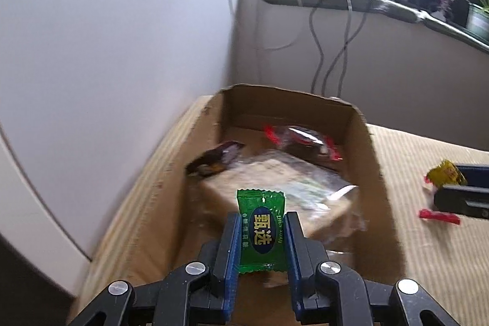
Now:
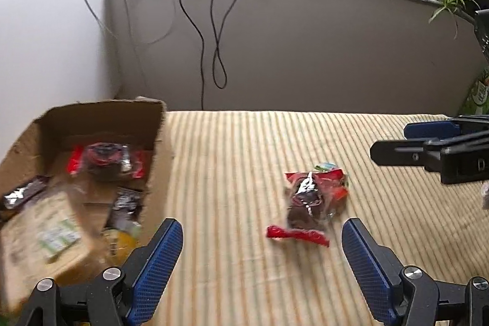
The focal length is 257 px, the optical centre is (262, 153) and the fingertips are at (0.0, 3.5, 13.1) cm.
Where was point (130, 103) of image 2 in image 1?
[323, 99]
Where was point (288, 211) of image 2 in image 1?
[430, 202]
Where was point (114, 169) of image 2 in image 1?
[314, 150]
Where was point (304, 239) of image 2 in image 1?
[444, 220]
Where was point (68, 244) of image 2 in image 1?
[323, 197]
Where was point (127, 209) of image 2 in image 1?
[342, 183]
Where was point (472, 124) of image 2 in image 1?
out of view
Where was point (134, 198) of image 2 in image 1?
[338, 176]
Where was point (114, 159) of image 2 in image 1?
[315, 142]
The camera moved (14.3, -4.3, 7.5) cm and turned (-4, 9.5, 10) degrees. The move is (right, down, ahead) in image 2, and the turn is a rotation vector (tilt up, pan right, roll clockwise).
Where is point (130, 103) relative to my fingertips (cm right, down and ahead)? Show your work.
In image 1: (323, 99)
Lens distortion: too large to triangulate
Depth ≈ 22.7 cm
Right of the camera ≈ -13.1 cm
Down from the camera ≈ -5.0 cm
Offset = (right, down, depth) - fingertips = (-13.1, -5.0, 22.7) - (0.0, 3.5, 13.1) = (-13.1, -8.5, 9.6) cm
Between the fingers? no
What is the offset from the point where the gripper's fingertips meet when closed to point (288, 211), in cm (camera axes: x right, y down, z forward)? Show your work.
In image 1: (430, 202)
Lens distortion: too large to triangulate
Depth ≈ 20.5 cm
Right of the camera = (x - centre x) * depth / focal length = (288 - 262) * 20.5 / 257 = 2.1 cm
Down from the camera = (y - centre y) * depth / focal length = (211 - 153) * 20.5 / 257 = 4.6 cm
Offset = (right, down, depth) - fingertips = (2.1, 4.6, 20.5) - (0.0, 3.5, 13.1) = (2.1, 1.1, 7.4) cm
Between the fingers? no
